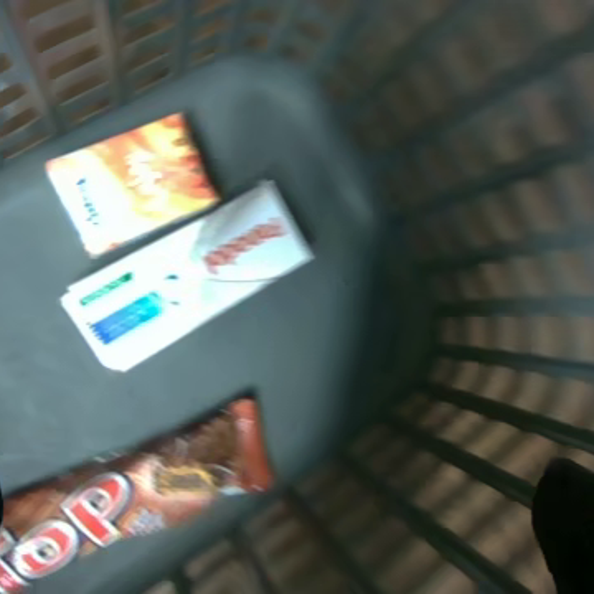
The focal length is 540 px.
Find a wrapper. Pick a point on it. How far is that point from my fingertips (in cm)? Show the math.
Where the fingertips would meet: pixel (266, 486), depth: about 9.5 cm
Wrapper: pixel (132, 494), depth: about 27.7 cm
Ahead = object depth - fingertip depth = 27.7 - 9.5 = 18.2 cm
Right of the fingertips: about -7.1 cm
Down from the fingertips: about 6.8 cm
Straight-line distance = sqrt(ahead^2 + right^2 + down^2) = sqrt(18.2^2 + (-7.1)^2 + 6.8^2) = 20.7 cm
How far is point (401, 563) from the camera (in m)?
0.217
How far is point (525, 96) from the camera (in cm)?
20.7
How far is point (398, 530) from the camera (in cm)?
23.3
